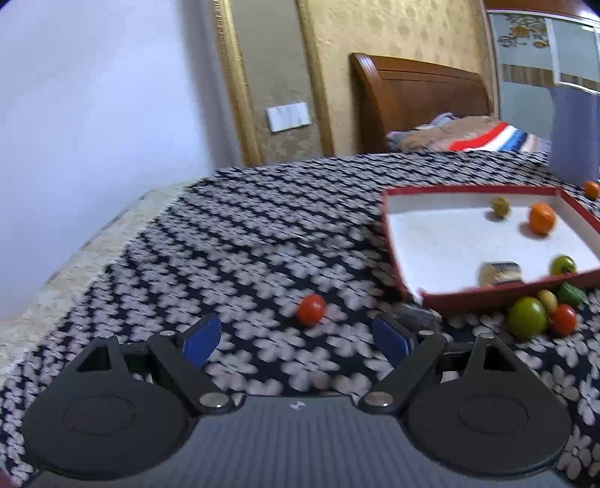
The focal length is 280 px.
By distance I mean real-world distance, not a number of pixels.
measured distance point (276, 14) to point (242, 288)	1049 mm.
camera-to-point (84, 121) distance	591 mm.
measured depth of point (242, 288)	294 mm.
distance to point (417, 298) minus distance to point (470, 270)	-51 mm.
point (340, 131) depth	1178 mm.
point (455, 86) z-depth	1516 mm.
